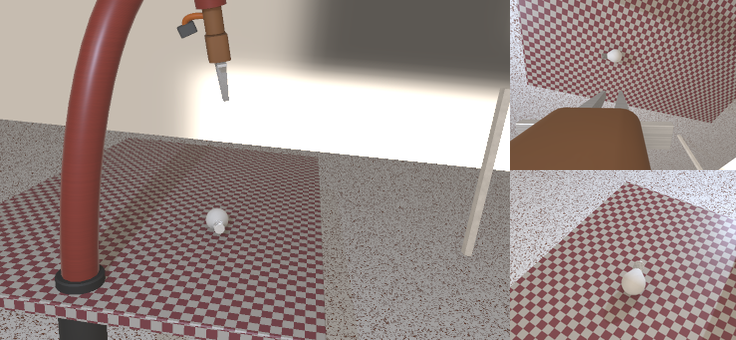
How far does the surface at (511, 41) lie from the point of view of this shot? No need to be exact. 116 centimetres.
From the camera, how far is the surface at (628, 104)? No need to be exact. 59 centimetres.
Estimate how far from the lens the surface at (605, 46) is. No need to be exact. 43 centimetres.
the surface at (653, 86) or the bulb near (612, 56) nearer to camera The bulb near (612, 56).
What is the distance between the surface at (721, 105) and the bulb near (612, 56), measured point to point? No need to be exact. 81 centimetres.
From where this photo was taken, how far away is the surface at (667, 117)? No need to be exact. 190 centimetres.
Could you estimate how far the surface at (721, 105) is from the camera? No need to be exact. 65 centimetres.
